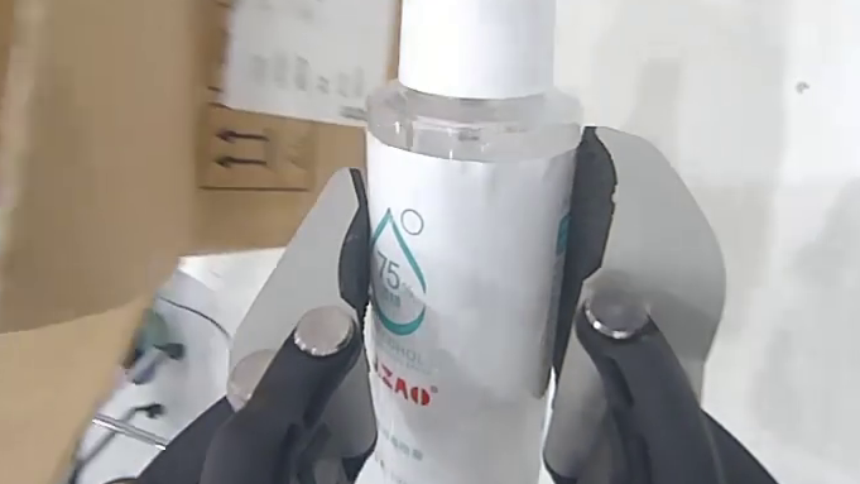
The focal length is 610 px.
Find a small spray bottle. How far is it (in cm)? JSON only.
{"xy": [474, 135], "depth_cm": 9.3}
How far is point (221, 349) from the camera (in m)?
1.988
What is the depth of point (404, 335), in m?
0.108
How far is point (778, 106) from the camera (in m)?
0.215
